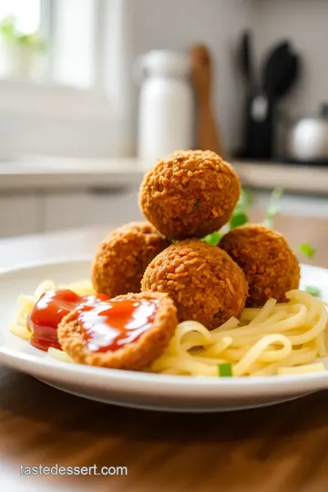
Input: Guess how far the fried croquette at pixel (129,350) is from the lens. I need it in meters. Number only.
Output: 0.475
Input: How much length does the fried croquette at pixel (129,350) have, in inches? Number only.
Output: 2.0
